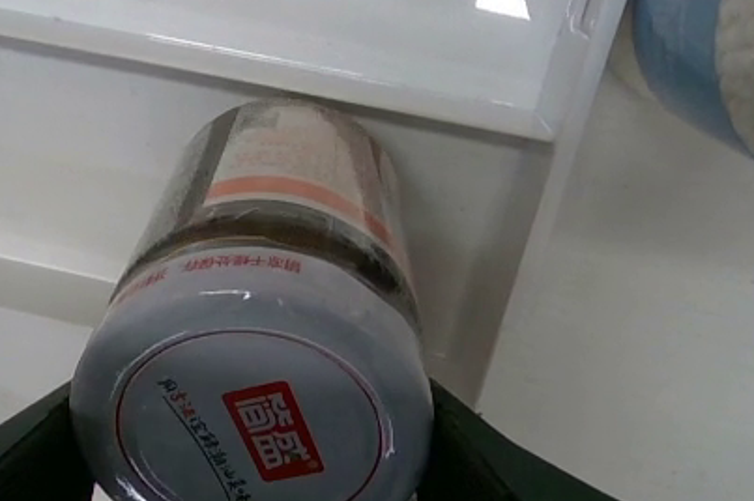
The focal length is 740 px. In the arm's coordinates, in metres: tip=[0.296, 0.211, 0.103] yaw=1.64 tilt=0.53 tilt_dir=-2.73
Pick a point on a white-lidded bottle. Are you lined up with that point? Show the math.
White-lidded bottle: pixel (253, 412)
Where the gripper would land: (257, 393)
Gap right in the image ≈ 0.007 m
Gap up in the image ≈ 0.014 m (as if seen from straight overhead; perspective puts the point's pixel below the landing spot)
Image right, in the arm's axes = (cos(yaw), sin(yaw)) = (cos(1.64), sin(1.64)) = (-0.069, 0.998)
Image up, in the arm's axes = (-sin(yaw), cos(yaw)) = (-0.998, -0.069)
Move = gap right * image right + gap up * image up = 0.007 * (-0.069, 0.998) + 0.014 * (-0.998, -0.069) = (-0.014, 0.006) m
Goal = tip + move = (0.296, 0.211) + (-0.014, 0.006) = (0.282, 0.217) m
Length of the move = sqrt((-0.014)^2 + 0.006^2) = 0.015 m
Lined up (within 0.02 m)? 0.015 < 0.02, so yes
